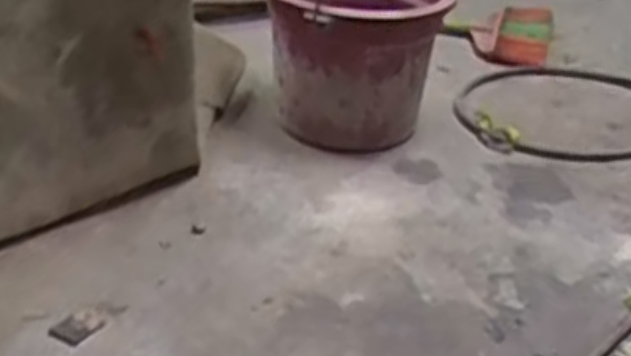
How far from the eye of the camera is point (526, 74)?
1.800 metres

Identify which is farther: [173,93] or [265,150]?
[265,150]

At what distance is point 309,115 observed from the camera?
1510mm

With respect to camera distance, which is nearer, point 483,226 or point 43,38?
point 43,38

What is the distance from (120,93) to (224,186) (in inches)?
8.41

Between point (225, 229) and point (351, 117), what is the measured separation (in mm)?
288

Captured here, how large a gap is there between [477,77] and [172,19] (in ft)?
2.459

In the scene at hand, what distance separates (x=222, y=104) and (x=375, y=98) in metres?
0.255

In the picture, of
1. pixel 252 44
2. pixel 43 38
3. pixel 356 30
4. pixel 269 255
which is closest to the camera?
pixel 43 38

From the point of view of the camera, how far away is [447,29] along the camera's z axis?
207.9 cm

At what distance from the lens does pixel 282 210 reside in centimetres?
136.5

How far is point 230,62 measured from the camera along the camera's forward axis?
5.541 ft

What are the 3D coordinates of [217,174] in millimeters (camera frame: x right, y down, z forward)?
(-135, -5, 1400)

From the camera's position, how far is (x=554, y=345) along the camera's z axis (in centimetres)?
111.9

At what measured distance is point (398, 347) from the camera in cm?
109.2

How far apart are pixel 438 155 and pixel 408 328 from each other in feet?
1.503

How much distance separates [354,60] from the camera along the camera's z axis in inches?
55.88

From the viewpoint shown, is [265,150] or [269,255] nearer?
[269,255]

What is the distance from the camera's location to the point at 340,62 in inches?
56.05

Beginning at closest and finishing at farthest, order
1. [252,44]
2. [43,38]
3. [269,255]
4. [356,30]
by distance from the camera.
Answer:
[43,38] < [269,255] < [356,30] < [252,44]

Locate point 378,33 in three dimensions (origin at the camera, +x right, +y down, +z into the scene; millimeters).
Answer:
(87, -200, 1408)

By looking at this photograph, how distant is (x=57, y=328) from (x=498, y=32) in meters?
1.172

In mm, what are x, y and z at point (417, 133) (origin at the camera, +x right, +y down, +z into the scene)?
(160, -70, 1587)
